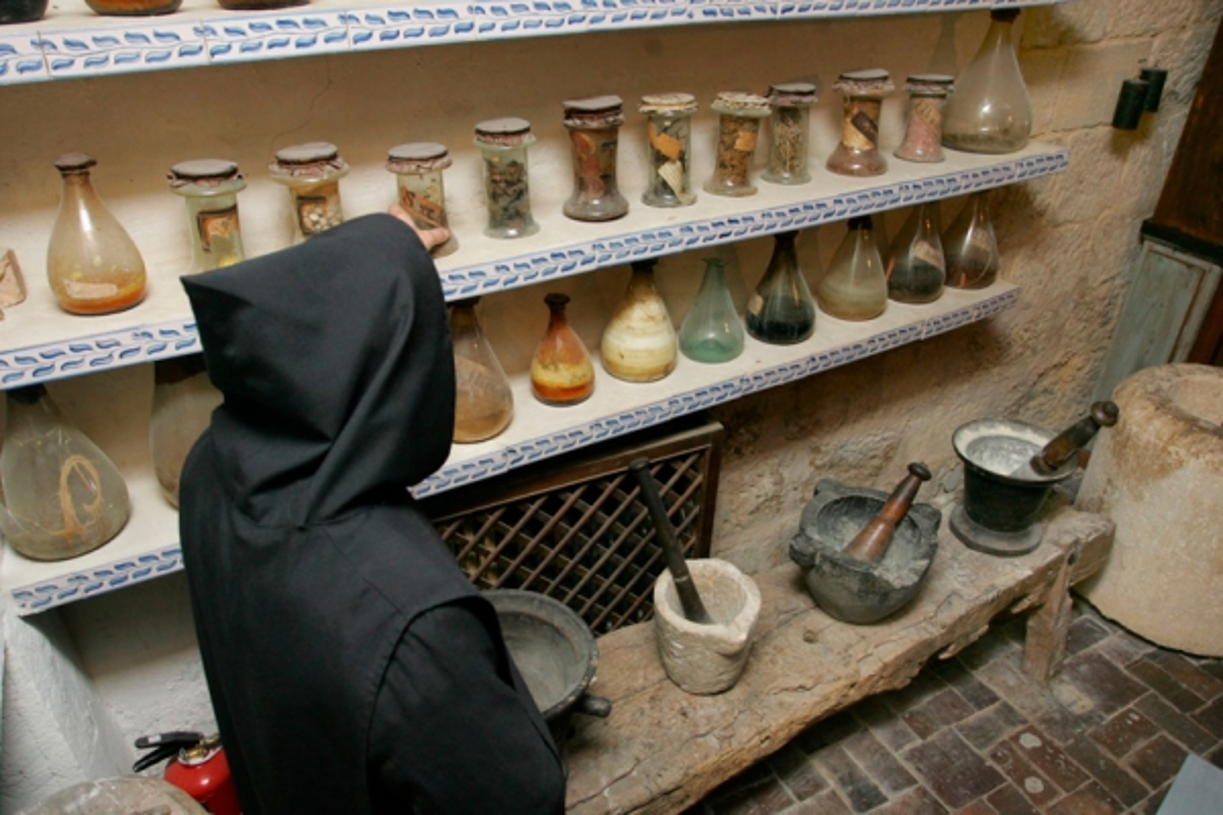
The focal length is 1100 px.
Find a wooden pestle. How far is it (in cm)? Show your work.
Pixel: (887, 518)
Opposite edges: (859, 559), (924, 465)
Apparent size = √((924 − 859)² + (559 − 465)²) = 114 px
Actual size ≈ 20.6 cm
Distance = focal length × actual size ÷ apparent size = 1100 × 20.6 ÷ 114 = 198.8 cm
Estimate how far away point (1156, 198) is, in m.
2.550
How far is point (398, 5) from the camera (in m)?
1.376
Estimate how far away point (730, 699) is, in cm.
187.1
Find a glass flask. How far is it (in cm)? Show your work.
Pixel: (90, 249)
Opposite edges: (68, 153), (107, 312)
Apparent size = √((107 − 68)² + (312 − 153)²) = 164 px
Actual size ≈ 20.7 cm
Distance = focal length × actual size ÷ apparent size = 1100 × 20.7 ÷ 164 = 138.8 cm
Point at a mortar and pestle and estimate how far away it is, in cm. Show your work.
Pixel: (698, 608)
Opposite edges: (647, 459), (726, 689)
Apparent size = √((726 − 647)² + (689 − 459)²) = 243 px
Actual size ≈ 40.8 cm
Distance = focal length × actual size ÷ apparent size = 1100 × 40.8 ÷ 243 = 184.7 cm
